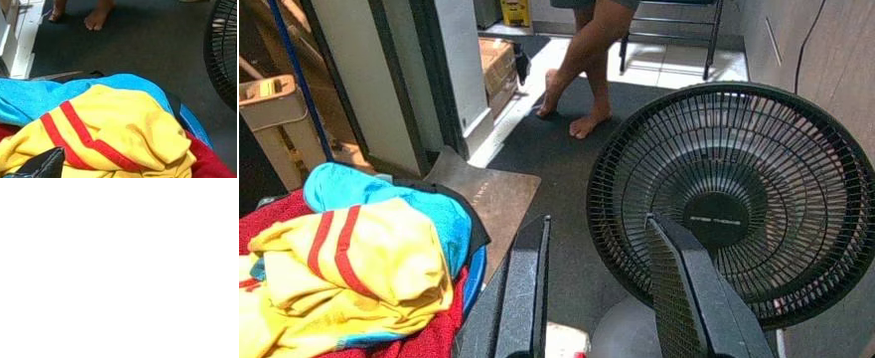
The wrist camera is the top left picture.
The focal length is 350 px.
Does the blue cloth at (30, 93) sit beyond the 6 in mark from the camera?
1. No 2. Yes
2
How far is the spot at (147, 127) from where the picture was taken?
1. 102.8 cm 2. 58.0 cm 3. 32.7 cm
3
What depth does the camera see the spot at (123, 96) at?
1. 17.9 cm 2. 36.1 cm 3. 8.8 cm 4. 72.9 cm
2
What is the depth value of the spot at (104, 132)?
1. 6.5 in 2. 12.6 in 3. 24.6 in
2
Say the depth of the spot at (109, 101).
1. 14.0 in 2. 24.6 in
1
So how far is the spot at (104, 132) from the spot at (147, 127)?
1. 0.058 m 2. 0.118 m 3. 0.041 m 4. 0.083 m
3
